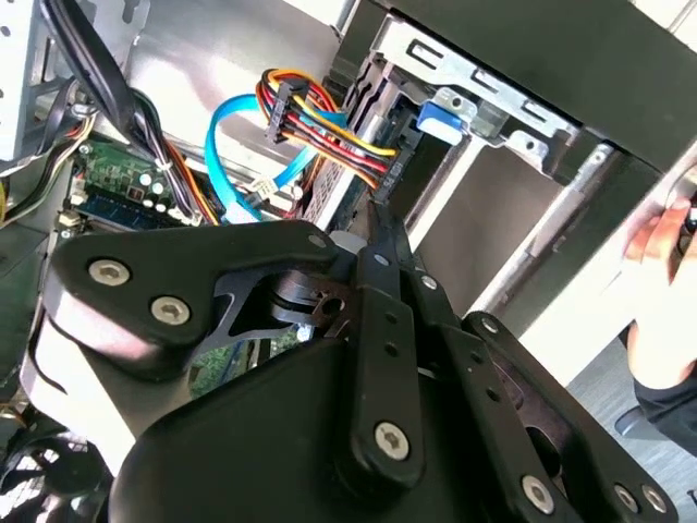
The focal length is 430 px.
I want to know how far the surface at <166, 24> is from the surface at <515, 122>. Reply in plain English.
The distance from the surface at <166, 24> to the surface at <515, 122> is 23.4 centimeters.
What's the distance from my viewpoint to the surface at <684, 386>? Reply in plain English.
As far as I can tell, the surface at <684, 386> is 51.4 centimeters from the camera.
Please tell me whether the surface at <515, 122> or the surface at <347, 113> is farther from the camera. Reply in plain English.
Comparing how far the surface at <515, 122> and the surface at <347, 113> are from the camera, the farther is the surface at <347, 113>.
